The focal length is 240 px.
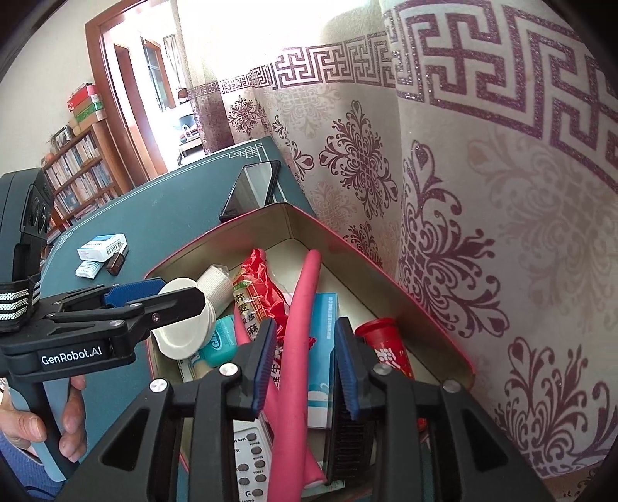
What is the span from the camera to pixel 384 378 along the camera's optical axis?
0.237 ft

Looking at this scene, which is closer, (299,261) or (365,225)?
(299,261)

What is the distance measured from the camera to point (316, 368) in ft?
0.505

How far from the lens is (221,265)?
25.1cm

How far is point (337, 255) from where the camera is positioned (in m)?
0.212

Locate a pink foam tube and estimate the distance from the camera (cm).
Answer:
(301, 332), 13.5 cm

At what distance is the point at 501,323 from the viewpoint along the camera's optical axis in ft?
0.298

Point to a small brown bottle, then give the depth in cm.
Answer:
(117, 263), 29.9 cm

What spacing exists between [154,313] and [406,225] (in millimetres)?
159

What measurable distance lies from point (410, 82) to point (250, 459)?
21.6 cm

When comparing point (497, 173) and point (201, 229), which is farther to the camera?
point (201, 229)

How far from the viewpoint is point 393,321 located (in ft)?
0.553

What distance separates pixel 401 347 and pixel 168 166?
3347 mm

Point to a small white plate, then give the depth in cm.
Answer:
[182, 336], 16.3 cm

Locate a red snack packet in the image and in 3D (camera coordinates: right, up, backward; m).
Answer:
(259, 297), at (-0.034, -0.025, -0.175)

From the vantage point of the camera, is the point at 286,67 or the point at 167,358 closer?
the point at 167,358

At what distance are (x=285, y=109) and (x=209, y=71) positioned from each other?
2.529ft

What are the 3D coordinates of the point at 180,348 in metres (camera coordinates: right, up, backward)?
(-0.097, -0.066, -0.159)

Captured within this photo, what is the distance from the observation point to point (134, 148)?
1326 millimetres

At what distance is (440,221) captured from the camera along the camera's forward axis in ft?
0.334

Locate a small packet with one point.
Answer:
(88, 268)

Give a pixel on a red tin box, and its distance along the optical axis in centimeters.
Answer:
[412,320], 15.3 centimeters

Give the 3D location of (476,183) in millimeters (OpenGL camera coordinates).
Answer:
(68, 32, -72)
